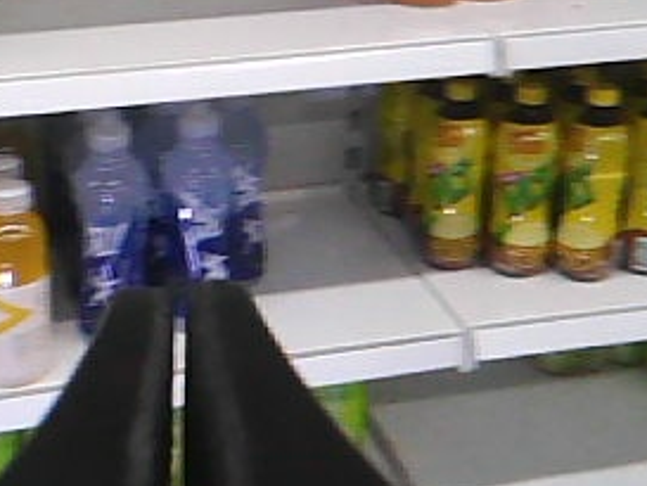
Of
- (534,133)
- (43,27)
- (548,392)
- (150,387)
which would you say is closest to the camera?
(150,387)

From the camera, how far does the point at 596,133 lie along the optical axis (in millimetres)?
1213

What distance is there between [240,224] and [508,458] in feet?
1.552

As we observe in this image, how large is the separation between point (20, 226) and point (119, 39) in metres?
0.190

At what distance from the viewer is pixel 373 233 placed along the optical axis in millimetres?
1352

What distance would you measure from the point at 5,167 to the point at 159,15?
0.210m

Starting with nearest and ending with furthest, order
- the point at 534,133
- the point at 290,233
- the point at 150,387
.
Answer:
the point at 150,387
the point at 534,133
the point at 290,233

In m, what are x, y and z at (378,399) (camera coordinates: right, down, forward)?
(0.063, 0.189, 1.504)

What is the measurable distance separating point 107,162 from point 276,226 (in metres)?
0.318

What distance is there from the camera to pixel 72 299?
115.7 centimetres

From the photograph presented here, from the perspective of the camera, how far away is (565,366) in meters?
1.564

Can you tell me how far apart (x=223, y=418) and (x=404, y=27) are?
1.025 metres

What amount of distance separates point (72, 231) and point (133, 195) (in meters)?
0.093

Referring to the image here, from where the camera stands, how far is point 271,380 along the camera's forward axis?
99mm

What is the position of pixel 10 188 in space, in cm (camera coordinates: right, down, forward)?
(-27.5, -4.6, 101.4)

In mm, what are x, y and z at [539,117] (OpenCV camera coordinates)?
(214, -128, 1213)

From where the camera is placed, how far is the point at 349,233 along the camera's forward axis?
1349 mm

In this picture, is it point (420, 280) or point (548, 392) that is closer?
point (420, 280)

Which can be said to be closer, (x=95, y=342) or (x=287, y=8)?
(x=95, y=342)

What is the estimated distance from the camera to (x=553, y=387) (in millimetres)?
1556

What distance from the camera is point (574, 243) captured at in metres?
1.260

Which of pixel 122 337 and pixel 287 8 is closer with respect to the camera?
pixel 122 337

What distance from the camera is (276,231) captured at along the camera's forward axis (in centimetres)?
134.3
